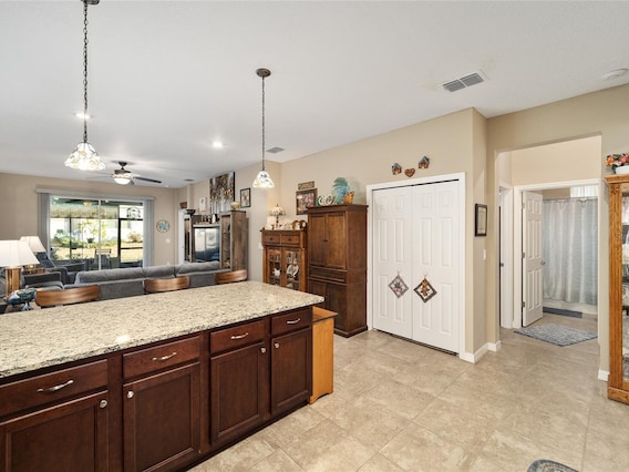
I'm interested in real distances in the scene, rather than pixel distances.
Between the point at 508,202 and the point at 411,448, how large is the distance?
4044 mm

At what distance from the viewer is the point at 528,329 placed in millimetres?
4658

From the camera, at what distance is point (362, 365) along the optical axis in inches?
133

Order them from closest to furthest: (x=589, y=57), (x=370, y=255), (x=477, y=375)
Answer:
(x=589, y=57)
(x=477, y=375)
(x=370, y=255)

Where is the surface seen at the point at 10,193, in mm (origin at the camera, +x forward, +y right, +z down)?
(6823, -7223, -1015)

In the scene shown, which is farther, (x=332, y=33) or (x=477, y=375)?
(x=477, y=375)

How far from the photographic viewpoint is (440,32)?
7.06 ft

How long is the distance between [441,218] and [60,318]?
12.4 ft

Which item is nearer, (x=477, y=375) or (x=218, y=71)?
(x=218, y=71)

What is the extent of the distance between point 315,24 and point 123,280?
145 inches

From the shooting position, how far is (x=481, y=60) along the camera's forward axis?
252 cm

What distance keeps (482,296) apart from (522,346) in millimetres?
965

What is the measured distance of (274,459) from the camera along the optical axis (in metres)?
1.95

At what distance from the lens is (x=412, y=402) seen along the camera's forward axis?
8.71ft

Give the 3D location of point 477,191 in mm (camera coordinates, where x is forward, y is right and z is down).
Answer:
(3621, 1902, -527)

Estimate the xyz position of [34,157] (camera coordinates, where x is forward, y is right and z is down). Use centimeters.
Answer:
(541, -525, -147)

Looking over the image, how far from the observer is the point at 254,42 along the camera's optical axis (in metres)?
2.20

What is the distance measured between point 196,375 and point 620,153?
4.12 m

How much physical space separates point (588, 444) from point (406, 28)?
10.3 feet

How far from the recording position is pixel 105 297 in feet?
11.9

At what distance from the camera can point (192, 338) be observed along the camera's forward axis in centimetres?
177

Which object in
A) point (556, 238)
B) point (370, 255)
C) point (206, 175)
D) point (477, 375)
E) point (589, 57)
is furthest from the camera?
point (206, 175)
